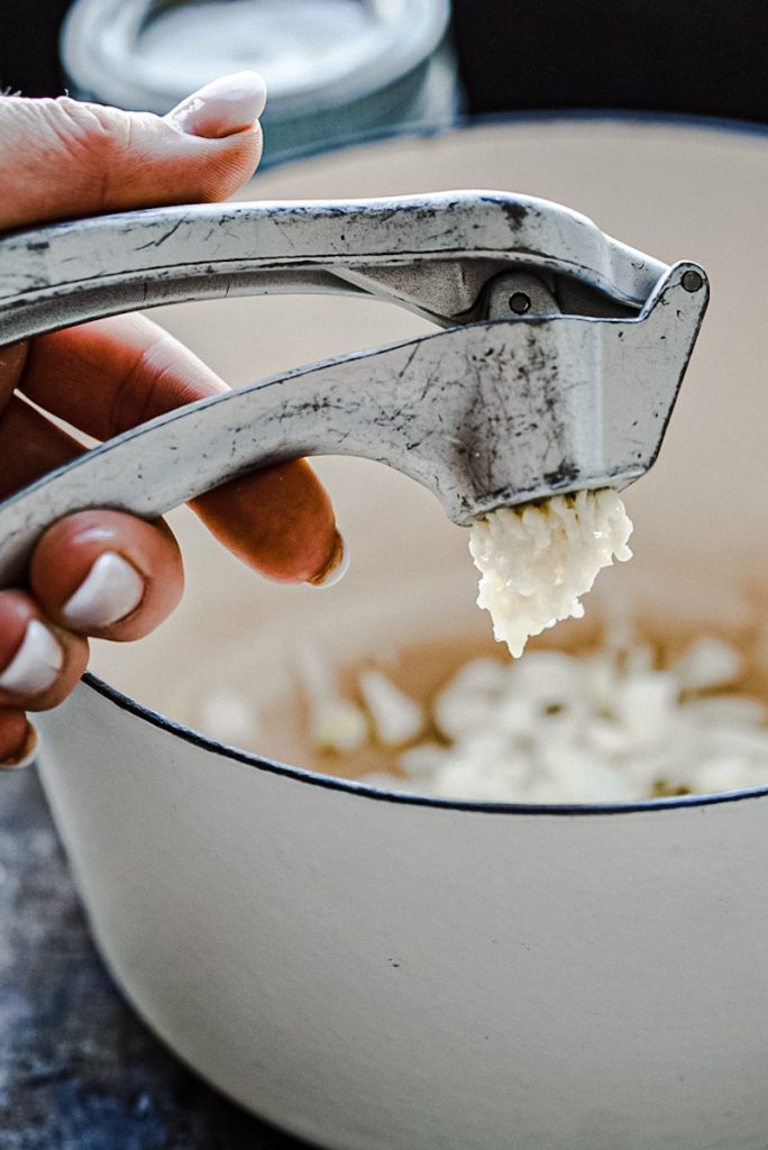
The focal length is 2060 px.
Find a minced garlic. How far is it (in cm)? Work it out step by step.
Pixel: (545, 559)
Opposite edges: (486, 610), (619, 496)
Apparent size = √((619 − 486)² + (610 − 496)²) = 175 px
Actual size ≈ 2.7 cm
Distance from the camera = focal length × actual size ÷ apparent size = 2060 × 2.7 ÷ 175 = 31.8 cm
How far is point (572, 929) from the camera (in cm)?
30.1
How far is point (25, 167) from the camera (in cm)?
31.5
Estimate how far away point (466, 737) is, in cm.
46.8
